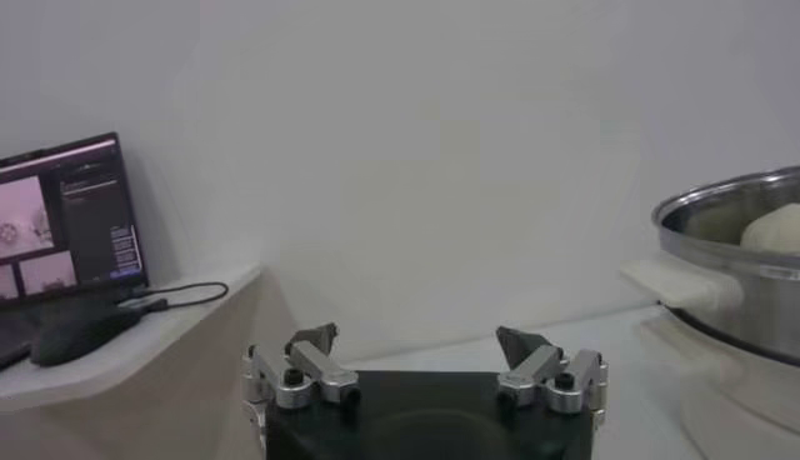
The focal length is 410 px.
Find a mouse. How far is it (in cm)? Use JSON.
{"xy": [68, 339], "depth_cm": 40.3}
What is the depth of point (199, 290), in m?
0.559
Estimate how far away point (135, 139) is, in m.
0.653
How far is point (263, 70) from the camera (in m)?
0.621
